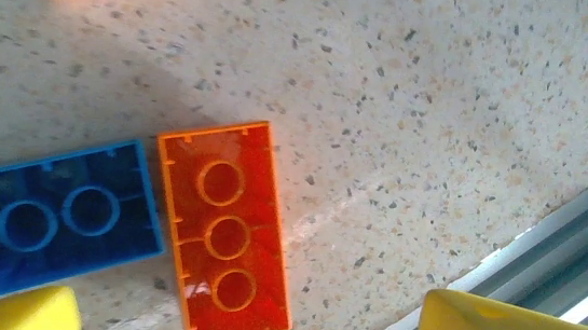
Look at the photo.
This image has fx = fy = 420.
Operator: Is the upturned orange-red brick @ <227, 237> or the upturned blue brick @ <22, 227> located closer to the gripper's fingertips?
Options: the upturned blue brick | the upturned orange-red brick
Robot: the upturned orange-red brick
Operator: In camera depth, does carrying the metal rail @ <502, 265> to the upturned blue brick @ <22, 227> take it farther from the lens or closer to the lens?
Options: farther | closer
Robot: closer
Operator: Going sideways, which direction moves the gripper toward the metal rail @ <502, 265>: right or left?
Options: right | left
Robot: right
